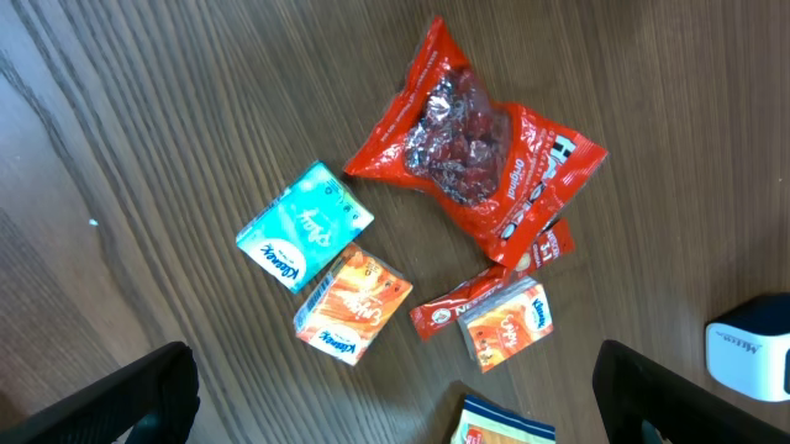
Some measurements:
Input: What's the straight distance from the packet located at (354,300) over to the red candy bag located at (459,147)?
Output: Looks like 125 mm.
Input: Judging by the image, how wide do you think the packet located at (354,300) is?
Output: Around 74 mm across.
